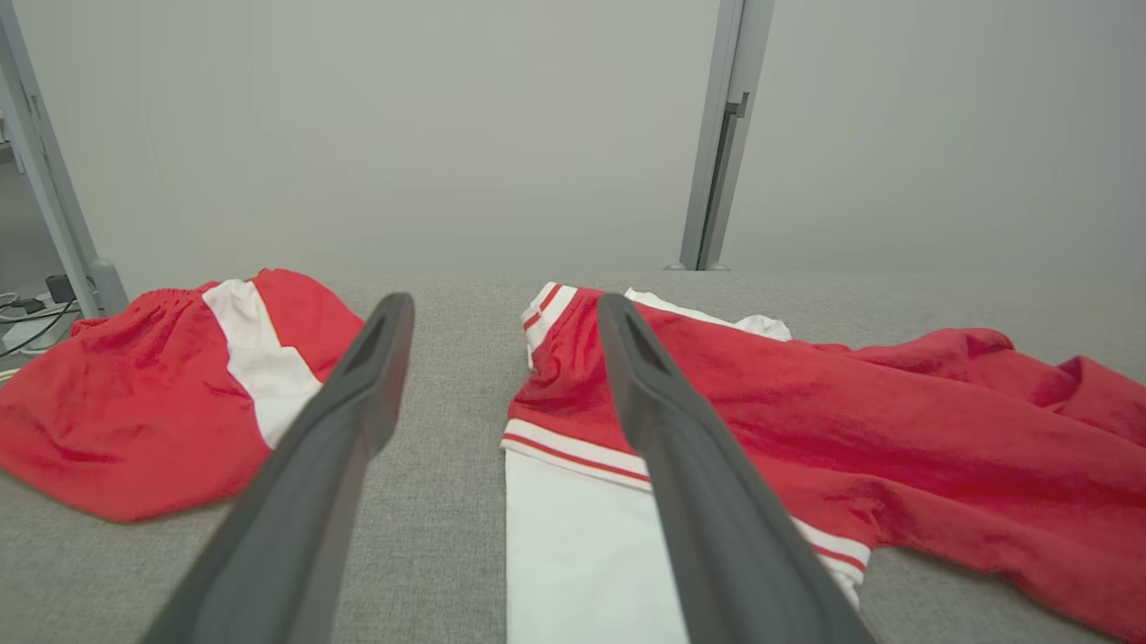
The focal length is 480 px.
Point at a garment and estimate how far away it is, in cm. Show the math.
Position in the image: (136, 423)
Endpoints: (71, 505), (242, 280)
Apparent size = sqrt((242 - 71)**2 + (505 - 280)**2) = 283 px
Physical size ~ 15.1 cm
Distance = focal length * physical size / apparent size = 480 * 15.1 / 283 = 25.6 cm
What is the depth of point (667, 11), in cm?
61.0
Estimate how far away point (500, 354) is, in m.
0.330
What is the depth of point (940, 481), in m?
0.218
